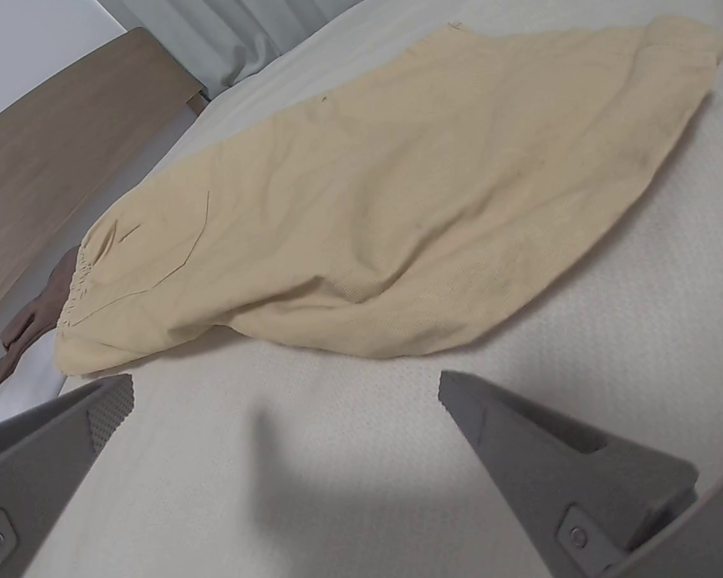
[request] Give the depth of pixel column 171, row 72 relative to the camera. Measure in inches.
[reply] Close to 37.8 in.
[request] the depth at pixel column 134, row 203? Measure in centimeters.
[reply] It's about 28.1 cm away.
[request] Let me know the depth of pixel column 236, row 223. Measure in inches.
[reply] Somewhere near 8.1 in.
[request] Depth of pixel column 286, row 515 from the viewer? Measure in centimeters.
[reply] About 10.0 cm.
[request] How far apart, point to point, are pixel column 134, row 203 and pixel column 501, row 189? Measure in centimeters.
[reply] Approximately 33.6 cm.
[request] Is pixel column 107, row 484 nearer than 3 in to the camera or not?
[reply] No
